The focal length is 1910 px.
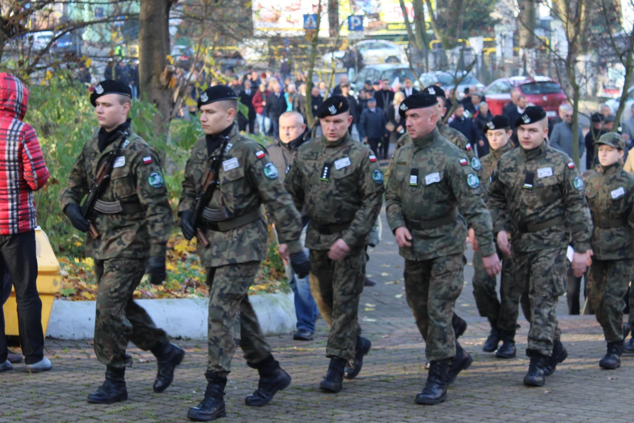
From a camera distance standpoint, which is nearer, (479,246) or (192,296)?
(479,246)

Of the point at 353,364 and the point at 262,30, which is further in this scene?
the point at 262,30

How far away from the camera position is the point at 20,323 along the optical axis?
13229mm

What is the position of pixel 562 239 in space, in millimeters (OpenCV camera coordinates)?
(1800, 208, 14056)

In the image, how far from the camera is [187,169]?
12.1m

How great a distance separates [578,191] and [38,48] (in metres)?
13.2

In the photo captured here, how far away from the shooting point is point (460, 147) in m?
17.8

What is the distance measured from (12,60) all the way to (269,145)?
8.00 metres

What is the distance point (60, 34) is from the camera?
24931 millimetres

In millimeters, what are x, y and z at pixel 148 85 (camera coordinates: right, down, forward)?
(-2163, -1614, 24556)

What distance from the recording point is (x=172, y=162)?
74.6 ft

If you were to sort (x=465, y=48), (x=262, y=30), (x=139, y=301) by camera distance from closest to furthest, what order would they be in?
(x=139, y=301)
(x=262, y=30)
(x=465, y=48)

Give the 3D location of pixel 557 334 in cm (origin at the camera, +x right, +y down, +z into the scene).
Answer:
(179, 91, 1430)

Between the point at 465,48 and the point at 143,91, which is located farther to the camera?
the point at 465,48

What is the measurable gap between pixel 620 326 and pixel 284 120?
4295mm

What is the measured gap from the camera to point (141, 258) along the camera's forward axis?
38.8ft

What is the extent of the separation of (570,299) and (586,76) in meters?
21.6

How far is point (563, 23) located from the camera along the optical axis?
33.7m

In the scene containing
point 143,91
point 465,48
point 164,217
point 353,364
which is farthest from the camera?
point 465,48

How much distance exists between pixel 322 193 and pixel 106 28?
18590mm

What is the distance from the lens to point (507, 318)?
1554cm

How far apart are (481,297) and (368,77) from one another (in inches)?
1987

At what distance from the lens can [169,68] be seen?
2428 cm
